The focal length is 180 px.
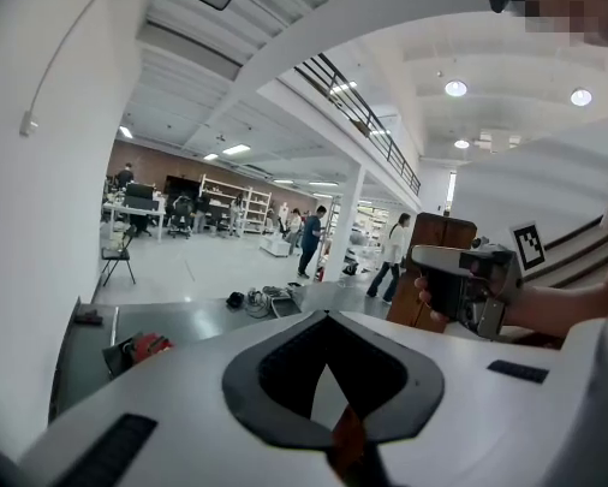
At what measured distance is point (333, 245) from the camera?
3.601 m

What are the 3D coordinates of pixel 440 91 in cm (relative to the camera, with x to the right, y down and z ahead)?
(393.3, -439.8, 333.9)

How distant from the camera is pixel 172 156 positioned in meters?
4.721

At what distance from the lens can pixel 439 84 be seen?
311.7 centimetres

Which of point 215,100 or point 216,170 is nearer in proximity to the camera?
point 215,100

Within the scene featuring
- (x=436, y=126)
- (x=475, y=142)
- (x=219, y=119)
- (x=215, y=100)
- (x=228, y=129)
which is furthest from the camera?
(x=436, y=126)

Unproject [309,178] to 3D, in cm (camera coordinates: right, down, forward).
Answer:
(14.8, -205.4, 550.7)

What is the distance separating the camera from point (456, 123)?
13.875 ft

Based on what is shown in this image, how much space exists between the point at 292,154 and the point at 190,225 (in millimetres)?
4007

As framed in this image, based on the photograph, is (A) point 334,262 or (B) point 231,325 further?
(A) point 334,262

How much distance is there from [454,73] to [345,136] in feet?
13.148

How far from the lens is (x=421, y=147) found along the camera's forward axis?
5.701 meters

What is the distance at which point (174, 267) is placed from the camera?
3098 millimetres

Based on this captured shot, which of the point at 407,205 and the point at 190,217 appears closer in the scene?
the point at 190,217

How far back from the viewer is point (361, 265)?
457.7 centimetres

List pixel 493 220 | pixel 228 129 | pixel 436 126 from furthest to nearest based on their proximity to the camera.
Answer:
pixel 436 126 > pixel 228 129 > pixel 493 220

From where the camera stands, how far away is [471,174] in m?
1.248

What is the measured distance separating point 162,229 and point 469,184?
23.574ft

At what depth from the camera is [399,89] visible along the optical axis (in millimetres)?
3601

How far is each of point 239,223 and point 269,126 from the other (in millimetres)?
4418

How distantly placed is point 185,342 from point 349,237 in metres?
3.068

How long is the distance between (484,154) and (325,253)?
6966mm

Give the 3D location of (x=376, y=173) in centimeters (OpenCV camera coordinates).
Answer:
(160.2, -153.8, 362.3)
